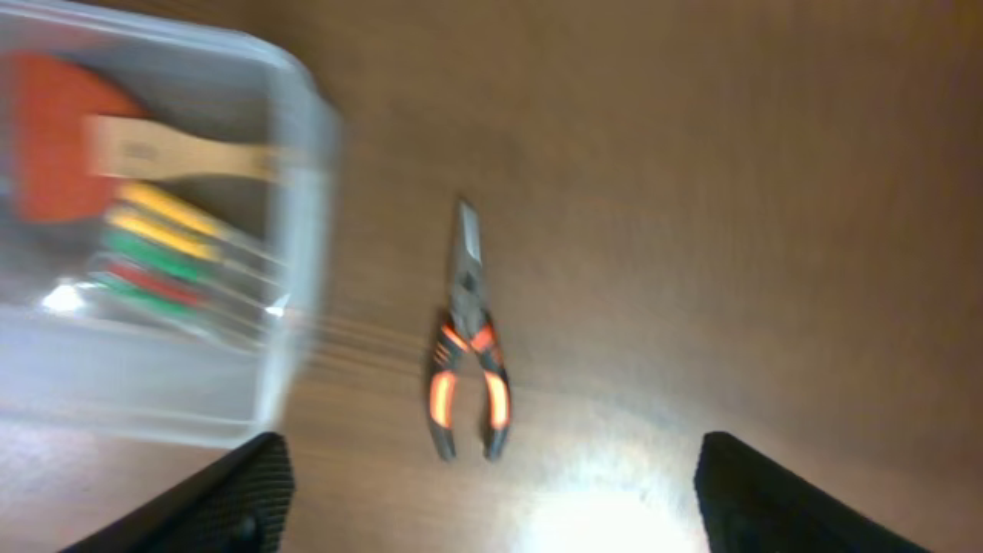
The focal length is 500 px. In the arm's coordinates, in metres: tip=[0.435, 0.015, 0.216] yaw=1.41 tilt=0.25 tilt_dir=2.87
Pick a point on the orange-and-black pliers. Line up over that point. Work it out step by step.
Orange-and-black pliers: at (466, 335)
Where the gripper would land: (478, 266)
Offset right in the picture ≈ -0.008 m
Offset up in the picture ≈ -0.046 m
Picture right, in the arm's axes = (cos(yaw), sin(yaw)) = (cos(1.41), sin(1.41)) = (0.160, 0.987)
Picture up, in the arm's axes = (-sin(yaw), cos(yaw)) = (-0.987, 0.160)
Move = offset right × picture right + offset up × picture up = -0.008 × (0.160, 0.987) + (-0.046) × (-0.987, 0.160) = (0.044, -0.015) m
Goal = tip + move = (0.435, 0.015) + (0.044, -0.015) = (0.479, 0.000) m
Distance to move = √(0.044² + (-0.015)²) = 0.046 m
Lined up already (within 0.02 m)? 0.046 ≥ 0.02, so no
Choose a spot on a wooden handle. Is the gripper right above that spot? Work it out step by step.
Wooden handle: at (145, 151)
Where the gripper would land: (478, 266)
Offset right in the picture ≈ -0.194 m
Offset up in the picture ≈ 0.070 m
Picture right, in the arm's axes = (cos(yaw), sin(yaw)) = (cos(1.41), sin(1.41)) = (0.160, 0.987)
Picture up, in the arm's axes = (-sin(yaw), cos(yaw)) = (-0.987, 0.160)
Move = offset right × picture right + offset up × picture up = -0.194 × (0.160, 0.987) + 0.070 × (-0.987, 0.160) = (-0.100, -0.180) m
Goal = tip + move = (0.435, 0.015) + (-0.100, -0.180) = (0.335, -0.165) m
Distance to move = √((-0.100)² + (-0.180)²) = 0.206 m
Lined up (within 0.02 m)? 0.206 ≥ 0.02, so no
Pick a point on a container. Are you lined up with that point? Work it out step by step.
Container: at (114, 369)
Where the gripper would land: (478, 266)
Offset right in the picture ≈ -0.243 m
Offset up in the picture ≈ -0.071 m
Picture right, in the arm's axes = (cos(yaw), sin(yaw)) = (cos(1.41), sin(1.41)) = (0.160, 0.987)
Picture up, in the arm's axes = (-sin(yaw), cos(yaw)) = (-0.987, 0.160)
Move = offset right × picture right + offset up × picture up = -0.243 × (0.160, 0.987) + (-0.071) × (-0.987, 0.160) = (0.031, -0.251) m
Goal = tip + move = (0.435, 0.015) + (0.031, -0.251) = (0.466, -0.236) m
Distance to move = √(0.031² + (-0.251)²) = 0.253 m
Lined up (within 0.02 m)? 0.253 ≥ 0.02, so no
